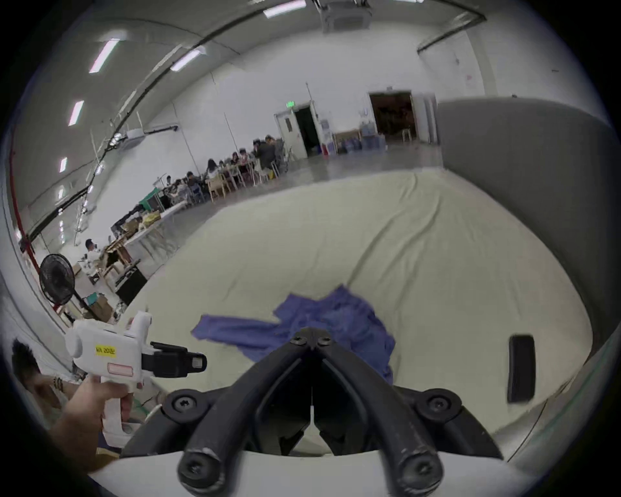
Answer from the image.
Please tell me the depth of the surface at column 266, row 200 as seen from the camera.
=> 1.38 m
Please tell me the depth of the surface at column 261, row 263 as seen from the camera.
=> 0.67 m
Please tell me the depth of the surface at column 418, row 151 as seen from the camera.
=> 4.06 m
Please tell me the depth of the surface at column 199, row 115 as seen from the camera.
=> 5.58 m
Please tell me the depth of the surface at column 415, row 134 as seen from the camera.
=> 5.53 m
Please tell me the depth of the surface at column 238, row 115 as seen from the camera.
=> 5.61 m
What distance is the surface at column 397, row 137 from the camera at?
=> 5.69 m
